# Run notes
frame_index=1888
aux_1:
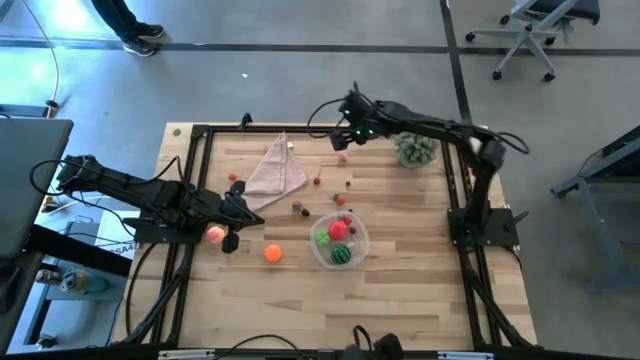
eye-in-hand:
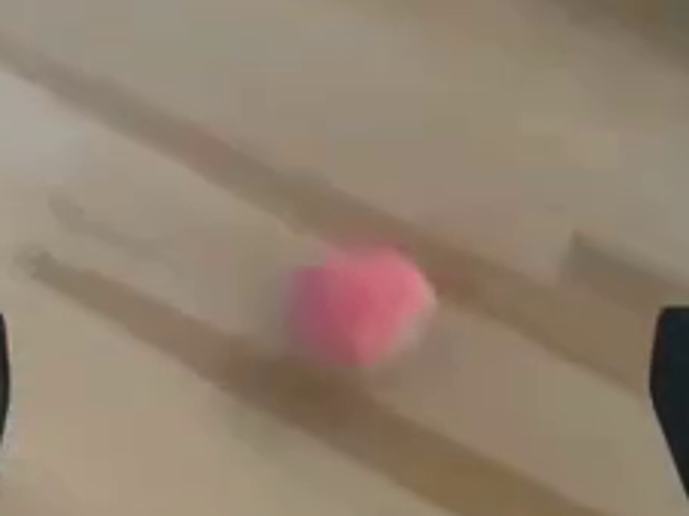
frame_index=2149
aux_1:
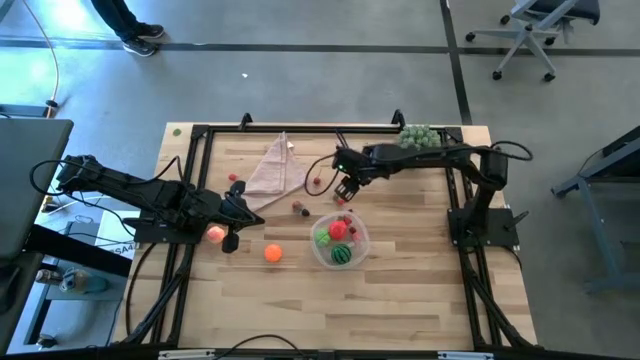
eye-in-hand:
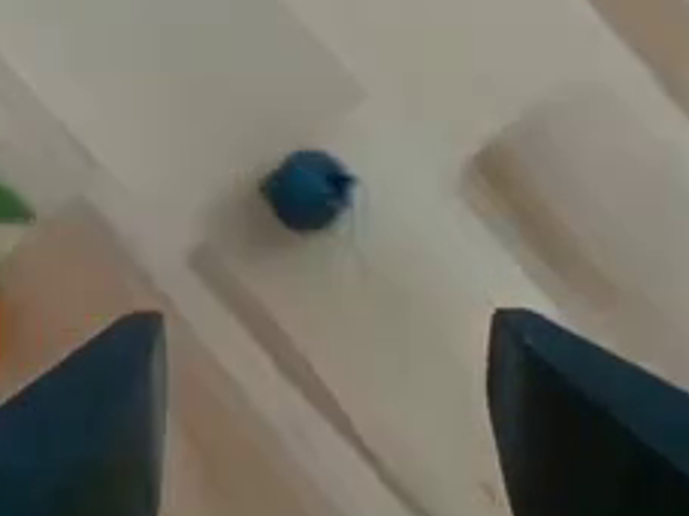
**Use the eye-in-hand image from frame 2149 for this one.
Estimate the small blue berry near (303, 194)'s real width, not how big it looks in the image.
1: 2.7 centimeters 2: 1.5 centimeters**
2

